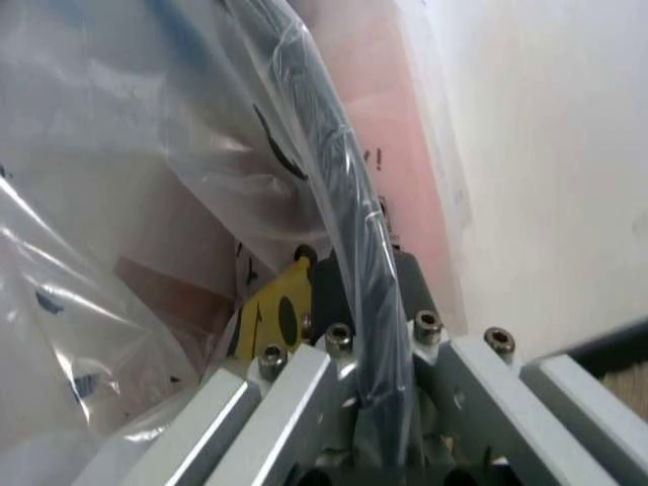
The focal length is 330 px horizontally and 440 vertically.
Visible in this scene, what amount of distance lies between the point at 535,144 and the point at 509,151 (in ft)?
0.079

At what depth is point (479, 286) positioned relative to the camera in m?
0.372

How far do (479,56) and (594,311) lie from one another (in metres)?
0.268

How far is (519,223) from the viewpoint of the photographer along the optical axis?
0.347m

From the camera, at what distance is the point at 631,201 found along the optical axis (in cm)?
33.5

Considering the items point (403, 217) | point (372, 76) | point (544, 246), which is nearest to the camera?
point (372, 76)

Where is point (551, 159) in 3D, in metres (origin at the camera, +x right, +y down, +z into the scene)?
(0.231, -0.064, 0.325)

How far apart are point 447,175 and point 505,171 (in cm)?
8.7

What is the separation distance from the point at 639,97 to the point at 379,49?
0.271 meters

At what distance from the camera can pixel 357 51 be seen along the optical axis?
23.3 centimetres

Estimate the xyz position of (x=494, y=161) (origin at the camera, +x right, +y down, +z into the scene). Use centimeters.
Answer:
(17.5, -6.3, 32.8)

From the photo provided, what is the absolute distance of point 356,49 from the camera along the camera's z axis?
23.3 cm

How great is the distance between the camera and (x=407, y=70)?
0.223 meters

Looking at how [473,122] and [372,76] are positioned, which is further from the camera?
[473,122]

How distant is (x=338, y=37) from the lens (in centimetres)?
23.7

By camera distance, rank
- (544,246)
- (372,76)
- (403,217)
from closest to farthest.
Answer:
1. (372,76)
2. (403,217)
3. (544,246)

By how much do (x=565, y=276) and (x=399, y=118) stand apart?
0.268 m

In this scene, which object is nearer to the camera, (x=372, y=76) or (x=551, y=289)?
(x=372, y=76)

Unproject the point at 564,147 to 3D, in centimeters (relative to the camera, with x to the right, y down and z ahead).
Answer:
(24.1, -7.3, 32.1)

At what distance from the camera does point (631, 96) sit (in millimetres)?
304

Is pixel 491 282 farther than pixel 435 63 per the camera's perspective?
Yes

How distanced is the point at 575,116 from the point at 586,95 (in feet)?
0.051

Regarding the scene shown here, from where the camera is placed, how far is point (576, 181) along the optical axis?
0.331m
